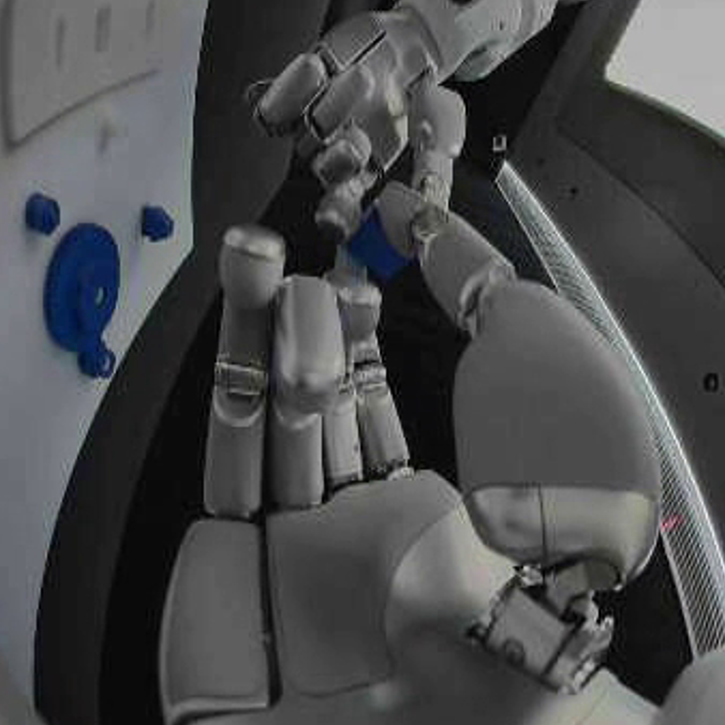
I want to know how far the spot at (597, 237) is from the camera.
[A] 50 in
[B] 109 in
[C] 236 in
[A]
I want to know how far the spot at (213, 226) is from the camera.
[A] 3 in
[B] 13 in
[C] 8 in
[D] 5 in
[B]
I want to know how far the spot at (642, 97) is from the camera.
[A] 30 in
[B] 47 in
[A]
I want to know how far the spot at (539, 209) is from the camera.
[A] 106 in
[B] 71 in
[B]
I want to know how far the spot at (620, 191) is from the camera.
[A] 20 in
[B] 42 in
[B]
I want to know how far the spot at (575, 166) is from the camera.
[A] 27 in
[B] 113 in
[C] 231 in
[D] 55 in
[D]
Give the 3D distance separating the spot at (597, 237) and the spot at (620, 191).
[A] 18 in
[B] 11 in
[B]
